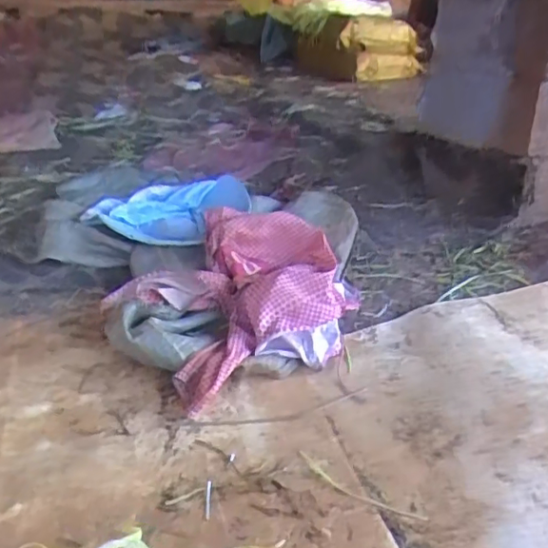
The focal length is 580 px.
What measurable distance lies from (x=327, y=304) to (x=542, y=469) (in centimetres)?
44.5

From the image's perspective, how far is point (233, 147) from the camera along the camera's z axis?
7.790 feet

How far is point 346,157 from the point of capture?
6.753ft

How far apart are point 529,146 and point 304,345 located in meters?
0.86

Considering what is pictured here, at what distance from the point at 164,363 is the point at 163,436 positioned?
0.492 feet

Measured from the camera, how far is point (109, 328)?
104.1 centimetres

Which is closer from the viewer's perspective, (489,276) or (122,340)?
(122,340)

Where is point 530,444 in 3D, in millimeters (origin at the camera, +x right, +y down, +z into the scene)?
(388, 258, 888)

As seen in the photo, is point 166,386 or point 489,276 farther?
point 489,276

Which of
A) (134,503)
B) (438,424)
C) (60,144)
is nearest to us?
(134,503)

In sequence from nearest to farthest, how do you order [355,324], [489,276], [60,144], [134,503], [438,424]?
[134,503], [438,424], [355,324], [489,276], [60,144]

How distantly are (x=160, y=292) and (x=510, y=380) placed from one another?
0.65 m

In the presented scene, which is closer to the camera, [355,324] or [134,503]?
[134,503]

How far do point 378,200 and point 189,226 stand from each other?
57.6 centimetres

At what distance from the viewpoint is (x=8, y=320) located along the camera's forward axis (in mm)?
1148

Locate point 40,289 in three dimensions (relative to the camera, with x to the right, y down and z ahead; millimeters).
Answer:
(-480, 32, 1200)

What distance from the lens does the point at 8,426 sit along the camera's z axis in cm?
92.8

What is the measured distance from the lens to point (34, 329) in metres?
1.12

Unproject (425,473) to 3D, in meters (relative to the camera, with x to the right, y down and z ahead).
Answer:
(0.224, 0.294, 0.866)

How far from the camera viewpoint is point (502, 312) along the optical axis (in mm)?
1222

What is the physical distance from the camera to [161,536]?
0.76 m

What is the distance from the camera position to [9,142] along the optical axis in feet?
7.59

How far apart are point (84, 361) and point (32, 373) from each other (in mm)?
90
